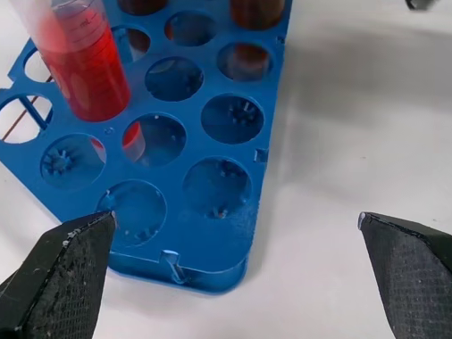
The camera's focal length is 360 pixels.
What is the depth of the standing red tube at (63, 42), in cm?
13.0
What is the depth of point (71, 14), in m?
0.112
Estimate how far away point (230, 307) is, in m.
0.168
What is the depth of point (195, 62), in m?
0.172
